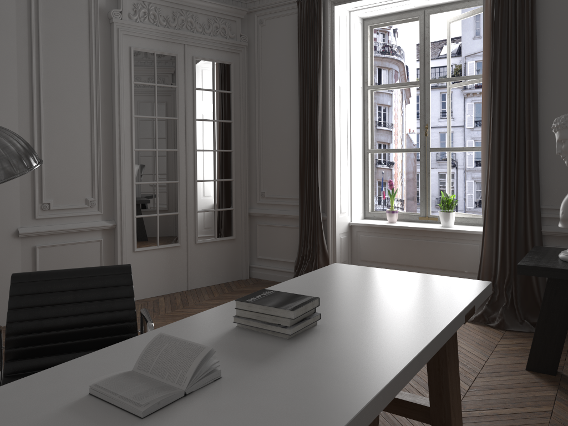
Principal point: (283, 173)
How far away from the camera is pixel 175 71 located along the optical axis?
515 centimetres

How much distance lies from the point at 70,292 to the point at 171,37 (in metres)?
3.60

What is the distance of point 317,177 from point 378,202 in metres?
3.55

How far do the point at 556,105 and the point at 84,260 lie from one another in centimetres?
438

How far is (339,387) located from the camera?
4.40 feet

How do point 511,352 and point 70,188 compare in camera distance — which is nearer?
point 511,352

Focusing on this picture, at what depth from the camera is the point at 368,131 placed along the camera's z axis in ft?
18.7

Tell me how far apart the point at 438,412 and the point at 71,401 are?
1.64 m

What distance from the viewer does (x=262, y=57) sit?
5702 millimetres

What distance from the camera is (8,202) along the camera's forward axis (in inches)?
165

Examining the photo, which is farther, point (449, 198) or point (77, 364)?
point (449, 198)

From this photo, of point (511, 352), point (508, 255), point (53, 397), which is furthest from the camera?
point (508, 255)

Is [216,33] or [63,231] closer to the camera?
[63,231]

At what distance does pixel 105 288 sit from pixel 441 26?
7368mm

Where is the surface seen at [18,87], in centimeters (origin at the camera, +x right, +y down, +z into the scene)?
(-230, -74, 424)

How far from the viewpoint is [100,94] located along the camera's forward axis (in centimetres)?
470

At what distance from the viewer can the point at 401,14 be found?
5.45 meters

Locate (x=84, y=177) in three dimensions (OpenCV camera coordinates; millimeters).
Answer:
(-1876, 43, 4613)

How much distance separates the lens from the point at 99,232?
185 inches

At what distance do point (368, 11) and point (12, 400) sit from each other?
5.04 meters

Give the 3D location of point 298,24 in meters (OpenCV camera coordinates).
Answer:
(0.16, -1.61, 5.30)

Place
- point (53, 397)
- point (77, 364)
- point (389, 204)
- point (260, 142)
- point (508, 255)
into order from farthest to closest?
point (389, 204) → point (260, 142) → point (508, 255) → point (77, 364) → point (53, 397)

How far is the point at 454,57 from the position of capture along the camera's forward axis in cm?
791
